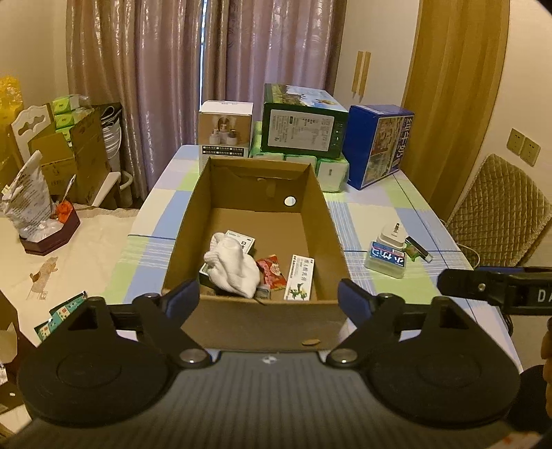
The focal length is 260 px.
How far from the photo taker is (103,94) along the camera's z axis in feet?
4.445

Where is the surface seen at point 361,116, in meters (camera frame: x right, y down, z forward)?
(0.242, -0.270, 0.612)

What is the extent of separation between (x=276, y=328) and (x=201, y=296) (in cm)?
10.1

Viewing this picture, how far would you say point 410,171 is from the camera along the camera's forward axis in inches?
36.09

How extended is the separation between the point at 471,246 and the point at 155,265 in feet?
3.782

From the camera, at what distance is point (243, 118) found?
592 millimetres

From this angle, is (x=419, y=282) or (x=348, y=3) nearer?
(x=419, y=282)

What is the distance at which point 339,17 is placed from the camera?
1.151 meters

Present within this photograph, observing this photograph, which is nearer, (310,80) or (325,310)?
(325,310)

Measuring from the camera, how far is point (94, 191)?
109.0cm

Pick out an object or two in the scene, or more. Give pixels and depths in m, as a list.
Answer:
- cardboard box [326,221]: 0.397 m
- white sock [232,264]: 0.359 m

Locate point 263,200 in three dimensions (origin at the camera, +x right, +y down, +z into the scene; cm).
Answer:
(-1.4, -4.1, 57.0)

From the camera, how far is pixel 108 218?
0.906 metres

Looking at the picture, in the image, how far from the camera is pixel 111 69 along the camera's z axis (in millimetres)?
1240

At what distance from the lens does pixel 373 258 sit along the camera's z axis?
0.469 metres

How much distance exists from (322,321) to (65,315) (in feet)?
2.297

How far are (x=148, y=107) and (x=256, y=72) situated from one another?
73.1cm

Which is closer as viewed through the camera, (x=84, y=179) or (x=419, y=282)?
(x=419, y=282)
